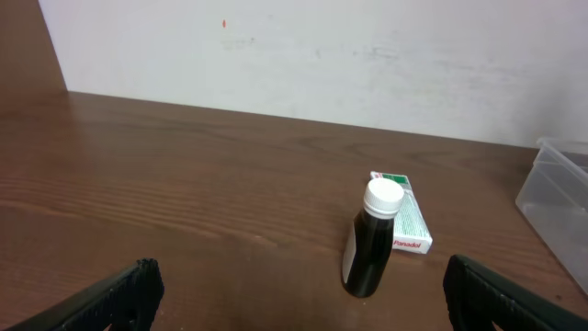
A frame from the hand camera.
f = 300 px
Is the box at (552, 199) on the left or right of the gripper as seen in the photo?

right

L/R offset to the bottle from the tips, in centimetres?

6.1 cm right

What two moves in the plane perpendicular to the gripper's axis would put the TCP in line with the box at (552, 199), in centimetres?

31.7 cm right; 12.5 cm down

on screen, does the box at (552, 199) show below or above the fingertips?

above

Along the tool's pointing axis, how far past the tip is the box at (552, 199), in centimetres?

24.1 cm

